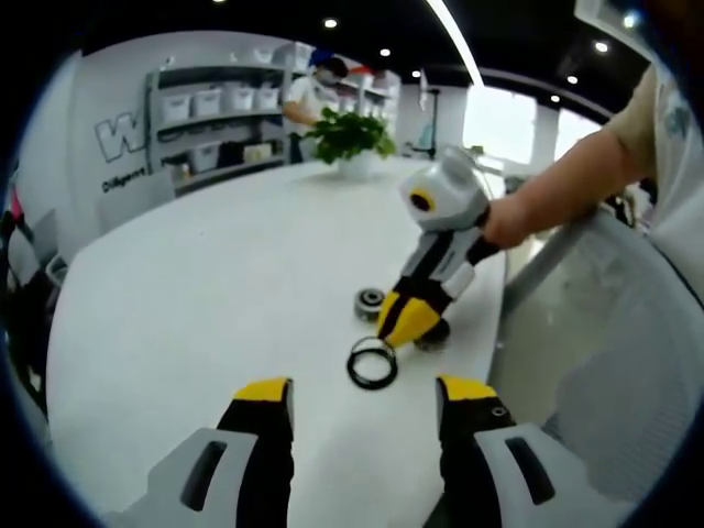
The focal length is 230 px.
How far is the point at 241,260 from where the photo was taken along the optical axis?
367mm

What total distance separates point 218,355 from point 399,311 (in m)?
0.200

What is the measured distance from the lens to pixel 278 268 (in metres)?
0.348

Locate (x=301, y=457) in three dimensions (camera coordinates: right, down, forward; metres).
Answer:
(-0.045, 0.145, 0.135)

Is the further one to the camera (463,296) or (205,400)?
(463,296)

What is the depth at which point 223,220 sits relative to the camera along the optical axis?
1.715ft

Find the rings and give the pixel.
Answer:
[373,364]

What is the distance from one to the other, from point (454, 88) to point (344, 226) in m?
5.791

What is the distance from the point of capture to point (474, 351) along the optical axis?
22.6cm

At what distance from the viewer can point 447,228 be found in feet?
0.752

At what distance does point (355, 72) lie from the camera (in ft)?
9.670

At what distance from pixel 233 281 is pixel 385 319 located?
23.6cm

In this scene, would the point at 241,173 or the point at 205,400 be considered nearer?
the point at 205,400

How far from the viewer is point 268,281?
0.321 m

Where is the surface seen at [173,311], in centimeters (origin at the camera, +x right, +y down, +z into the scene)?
(-26.4, 5.9, 25.0)

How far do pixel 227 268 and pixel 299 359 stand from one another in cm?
22.3

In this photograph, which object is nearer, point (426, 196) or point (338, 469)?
point (338, 469)

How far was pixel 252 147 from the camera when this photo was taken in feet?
6.901
